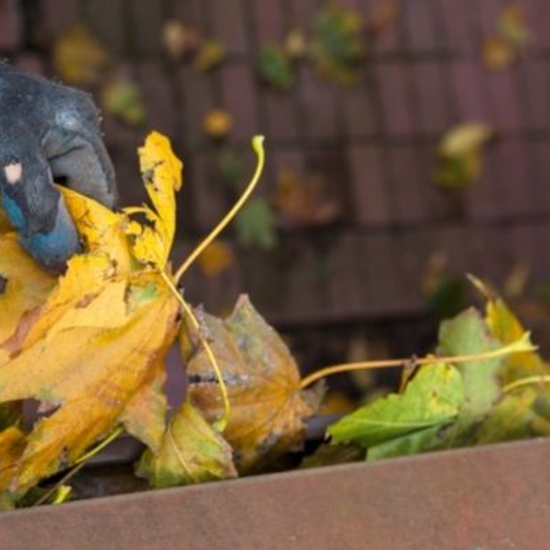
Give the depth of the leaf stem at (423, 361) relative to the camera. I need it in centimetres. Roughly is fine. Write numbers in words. Seventy-eight centimetres
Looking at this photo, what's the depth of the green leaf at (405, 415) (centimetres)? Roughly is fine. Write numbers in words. Seventy-seven centimetres
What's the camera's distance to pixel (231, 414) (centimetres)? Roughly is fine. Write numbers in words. Seventy-seven centimetres
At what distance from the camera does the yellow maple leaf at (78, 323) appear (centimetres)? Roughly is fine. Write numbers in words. Seventy-four centimetres
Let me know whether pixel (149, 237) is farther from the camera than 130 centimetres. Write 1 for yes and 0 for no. 0
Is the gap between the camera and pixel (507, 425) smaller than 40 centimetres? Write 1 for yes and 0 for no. 0
